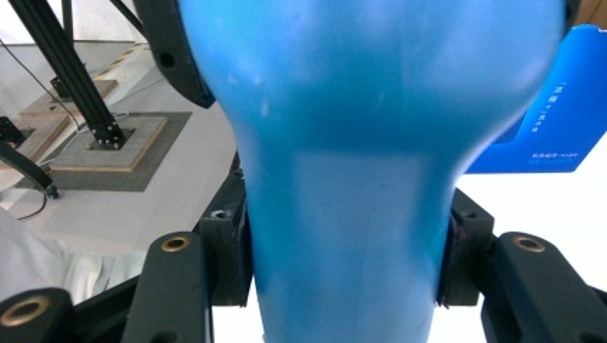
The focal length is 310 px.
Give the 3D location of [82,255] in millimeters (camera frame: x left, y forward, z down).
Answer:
(297, 416, 114)

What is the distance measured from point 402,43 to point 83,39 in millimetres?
3494

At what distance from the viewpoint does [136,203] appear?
124.8cm

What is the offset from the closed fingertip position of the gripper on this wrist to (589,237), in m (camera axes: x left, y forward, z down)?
(-0.258, 0.176, 0.056)

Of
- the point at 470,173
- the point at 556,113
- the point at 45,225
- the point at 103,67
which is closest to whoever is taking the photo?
the point at 556,113

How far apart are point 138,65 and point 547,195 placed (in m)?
2.57

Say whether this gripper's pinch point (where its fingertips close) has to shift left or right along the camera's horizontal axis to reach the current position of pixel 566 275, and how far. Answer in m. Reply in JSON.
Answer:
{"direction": "right", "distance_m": 0.041}

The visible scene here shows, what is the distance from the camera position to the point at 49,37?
117.9 centimetres

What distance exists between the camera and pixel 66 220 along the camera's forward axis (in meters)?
1.21

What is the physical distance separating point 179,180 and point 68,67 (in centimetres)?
63.8

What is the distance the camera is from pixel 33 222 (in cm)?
121.9

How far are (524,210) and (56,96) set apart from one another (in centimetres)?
240.0

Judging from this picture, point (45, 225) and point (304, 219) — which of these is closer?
point (304, 219)

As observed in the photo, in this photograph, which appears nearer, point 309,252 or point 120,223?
point 309,252

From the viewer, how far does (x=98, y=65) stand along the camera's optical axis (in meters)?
2.33

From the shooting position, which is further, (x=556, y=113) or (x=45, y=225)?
(x=45, y=225)

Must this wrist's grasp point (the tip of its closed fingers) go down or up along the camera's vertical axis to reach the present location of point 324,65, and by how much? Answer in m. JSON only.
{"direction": "up", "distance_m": 0.022}

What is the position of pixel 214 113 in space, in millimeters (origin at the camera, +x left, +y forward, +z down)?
(489, 1710, -316)

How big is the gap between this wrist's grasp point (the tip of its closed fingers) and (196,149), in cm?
146.9

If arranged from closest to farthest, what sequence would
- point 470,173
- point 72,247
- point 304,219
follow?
point 304,219, point 470,173, point 72,247

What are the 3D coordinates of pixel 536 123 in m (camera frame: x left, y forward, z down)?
(-0.233, 0.309, -0.047)

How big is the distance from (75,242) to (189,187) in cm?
44.2

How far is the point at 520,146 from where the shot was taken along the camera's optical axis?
32.9 cm

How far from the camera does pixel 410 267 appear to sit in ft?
0.22

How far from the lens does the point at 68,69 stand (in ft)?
4.14

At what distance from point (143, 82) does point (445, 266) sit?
7.686 feet

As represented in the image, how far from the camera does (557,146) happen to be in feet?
1.07
